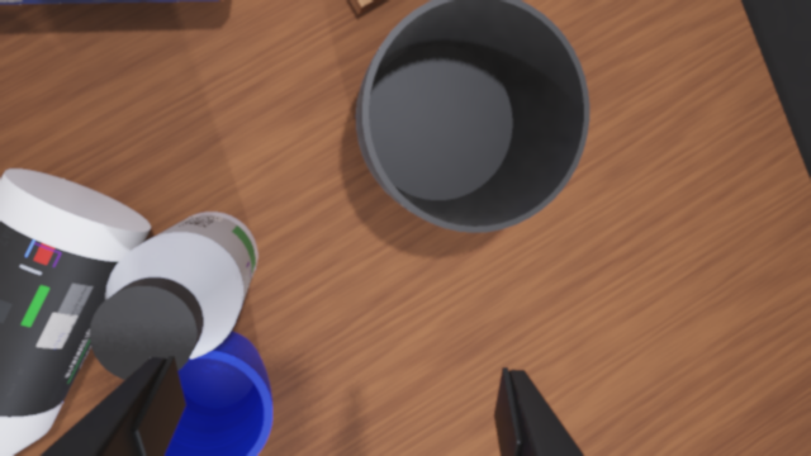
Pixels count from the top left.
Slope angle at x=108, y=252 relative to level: 51°
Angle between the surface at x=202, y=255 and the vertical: 21°
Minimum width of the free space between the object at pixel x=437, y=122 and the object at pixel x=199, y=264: 2.7 inches
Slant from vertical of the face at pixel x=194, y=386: 90°
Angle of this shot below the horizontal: 77°
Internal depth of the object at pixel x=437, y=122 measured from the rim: 2.8 inches
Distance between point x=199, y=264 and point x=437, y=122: 6.3 inches
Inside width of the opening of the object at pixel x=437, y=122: 3.8 inches
